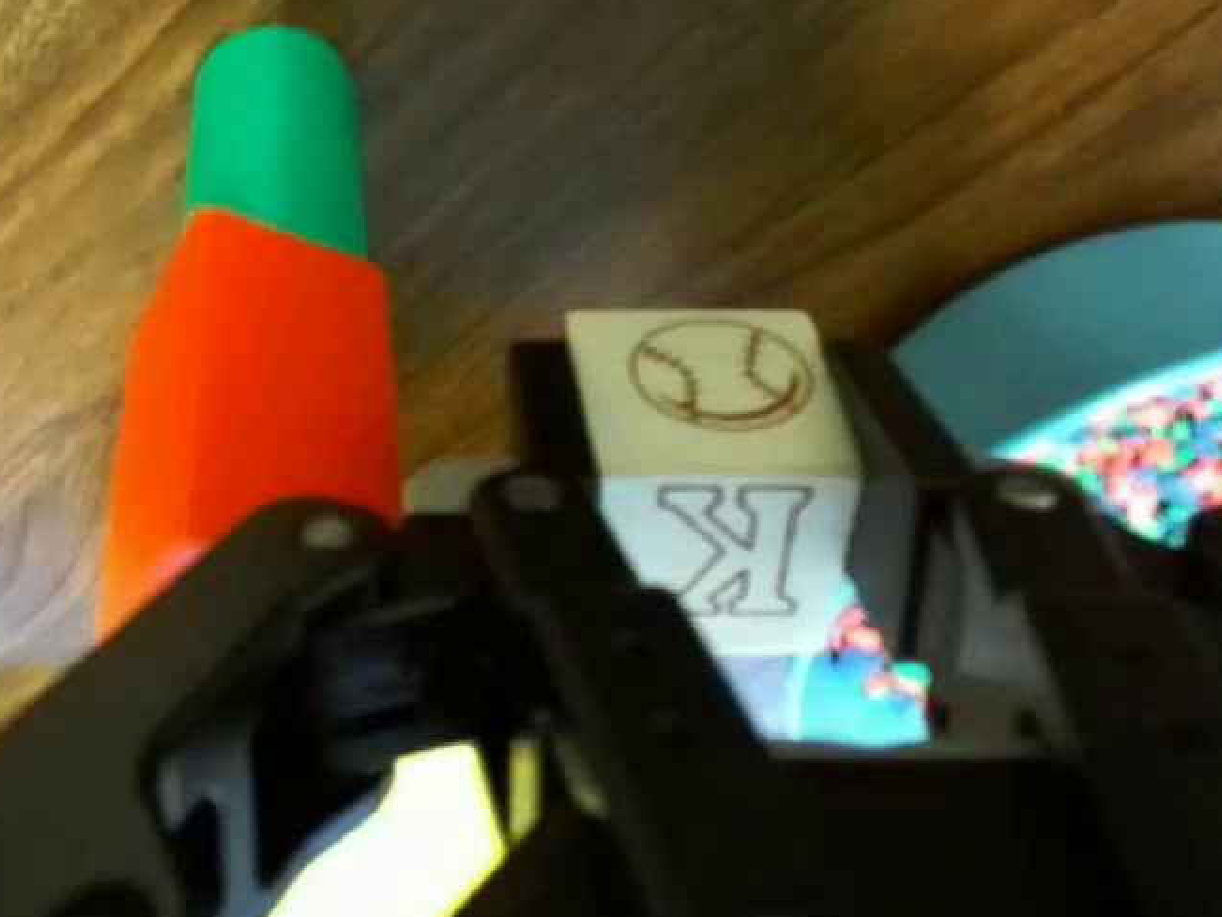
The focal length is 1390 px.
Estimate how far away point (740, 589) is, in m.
0.154
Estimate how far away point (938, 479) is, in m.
0.132
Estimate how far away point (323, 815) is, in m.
0.118
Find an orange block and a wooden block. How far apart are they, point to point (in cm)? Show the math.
Orange block: at (255, 422), depth ~ 16.3 cm
Wooden block: at (720, 431), depth ~ 15.0 cm
Offset in the image plane ~ 5.2 cm
Depth offset = 16.3 - 15.0 = 1.3 cm
Total distance = sqrt(offset in the image plane**2 + depth offset**2) = sqrt(5.2**2 + 1.3**2) = 5.4 cm
